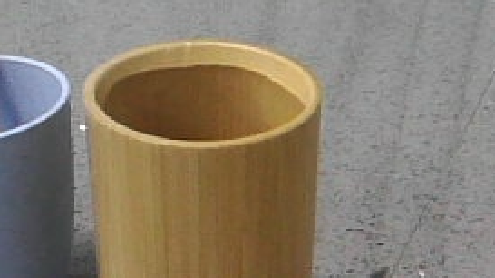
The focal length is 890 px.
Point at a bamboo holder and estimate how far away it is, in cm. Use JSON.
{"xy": [203, 126], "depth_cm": 35.5}
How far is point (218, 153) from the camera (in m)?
0.279
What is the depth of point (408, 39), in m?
0.700
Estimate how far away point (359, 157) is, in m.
0.535
